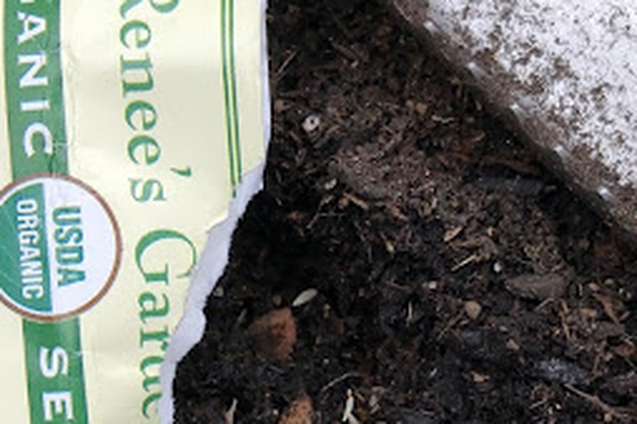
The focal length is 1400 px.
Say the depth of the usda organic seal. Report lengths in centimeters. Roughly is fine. 14
